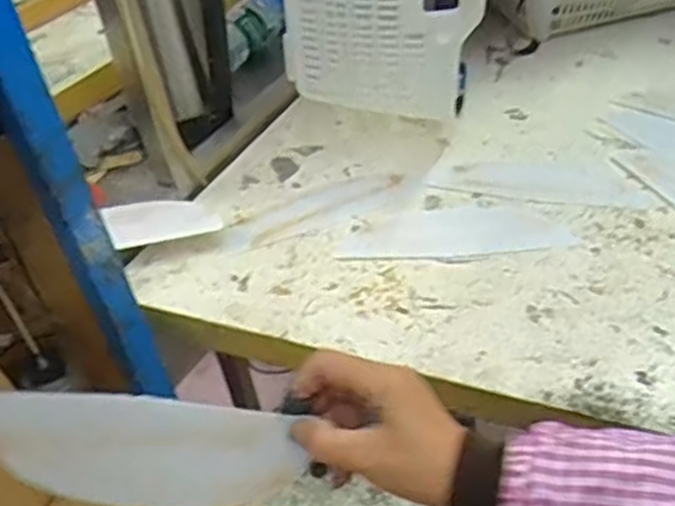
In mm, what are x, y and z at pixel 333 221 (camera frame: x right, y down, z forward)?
(-1, -30, 744)

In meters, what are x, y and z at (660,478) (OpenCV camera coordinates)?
(0.171, 0.119, 0.373)

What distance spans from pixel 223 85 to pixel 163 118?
161 millimetres

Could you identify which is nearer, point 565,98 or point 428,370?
point 428,370

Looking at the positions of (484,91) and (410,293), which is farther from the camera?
(484,91)

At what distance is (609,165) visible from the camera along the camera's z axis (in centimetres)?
77.3

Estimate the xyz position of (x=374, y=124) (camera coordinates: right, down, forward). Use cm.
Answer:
(4.7, -15.0, 89.6)

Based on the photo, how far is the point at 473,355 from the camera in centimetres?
58.0

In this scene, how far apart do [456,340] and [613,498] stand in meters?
0.235

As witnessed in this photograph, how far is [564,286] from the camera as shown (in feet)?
2.061

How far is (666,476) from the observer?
373 millimetres

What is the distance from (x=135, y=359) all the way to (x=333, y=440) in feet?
0.756

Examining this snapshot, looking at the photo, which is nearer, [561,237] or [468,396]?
[468,396]

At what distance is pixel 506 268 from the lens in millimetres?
655

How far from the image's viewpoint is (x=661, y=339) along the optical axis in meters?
0.564

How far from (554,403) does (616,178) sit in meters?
0.318

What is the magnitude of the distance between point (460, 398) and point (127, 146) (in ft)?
1.764

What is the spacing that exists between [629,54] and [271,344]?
656 millimetres

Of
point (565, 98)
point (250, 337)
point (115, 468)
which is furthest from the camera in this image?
point (565, 98)

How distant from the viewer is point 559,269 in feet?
2.110

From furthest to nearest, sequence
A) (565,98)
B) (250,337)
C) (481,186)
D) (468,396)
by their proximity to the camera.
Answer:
(565,98)
(481,186)
(250,337)
(468,396)

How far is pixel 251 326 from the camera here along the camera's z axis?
2.089 ft

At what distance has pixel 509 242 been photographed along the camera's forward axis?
2.233 ft
